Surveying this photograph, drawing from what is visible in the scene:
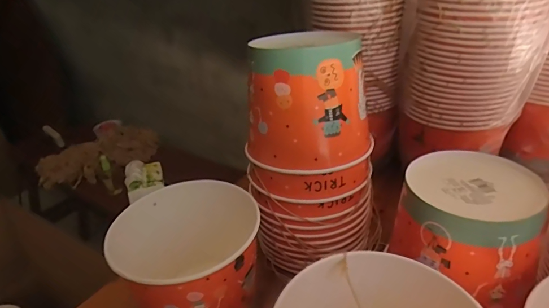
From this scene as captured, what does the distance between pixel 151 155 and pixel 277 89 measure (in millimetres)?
957

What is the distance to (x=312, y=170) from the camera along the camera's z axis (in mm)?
417

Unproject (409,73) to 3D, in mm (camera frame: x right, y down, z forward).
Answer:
(208, -124, 561)

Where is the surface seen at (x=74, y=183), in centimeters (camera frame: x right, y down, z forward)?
(-64.3, 9.5, 117.4)

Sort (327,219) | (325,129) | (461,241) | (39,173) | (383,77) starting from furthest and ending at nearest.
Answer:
(39,173)
(383,77)
(327,219)
(325,129)
(461,241)

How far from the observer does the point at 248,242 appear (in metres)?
0.37

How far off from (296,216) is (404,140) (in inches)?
10.84

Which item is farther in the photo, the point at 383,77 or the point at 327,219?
the point at 383,77

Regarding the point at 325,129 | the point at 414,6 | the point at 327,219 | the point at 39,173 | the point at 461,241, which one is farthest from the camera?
the point at 39,173

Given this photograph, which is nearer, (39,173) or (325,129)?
(325,129)

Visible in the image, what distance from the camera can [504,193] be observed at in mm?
369

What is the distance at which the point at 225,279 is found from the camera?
359 millimetres

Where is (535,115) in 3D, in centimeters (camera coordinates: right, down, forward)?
(43.6, -6.5, 61.0)

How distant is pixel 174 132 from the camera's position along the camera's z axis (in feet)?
4.27

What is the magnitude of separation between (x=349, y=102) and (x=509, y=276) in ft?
0.75

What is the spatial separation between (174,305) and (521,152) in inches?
24.14

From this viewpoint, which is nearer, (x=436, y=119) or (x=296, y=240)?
(x=296, y=240)

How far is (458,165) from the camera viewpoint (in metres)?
0.41

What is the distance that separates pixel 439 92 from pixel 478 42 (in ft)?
0.28

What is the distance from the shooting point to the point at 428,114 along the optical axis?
54.5 centimetres

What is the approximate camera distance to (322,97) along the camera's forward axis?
1.270ft

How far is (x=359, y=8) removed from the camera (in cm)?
53.5

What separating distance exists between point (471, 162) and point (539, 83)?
0.28m
